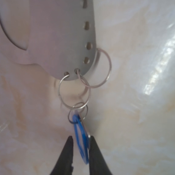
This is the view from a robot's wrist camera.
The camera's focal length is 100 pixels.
Operator: Moving forward 0.02m along where it's aimed, does the hand stay short of the blue tag seen at (79, 133)? Answer yes or no.
Robot: no
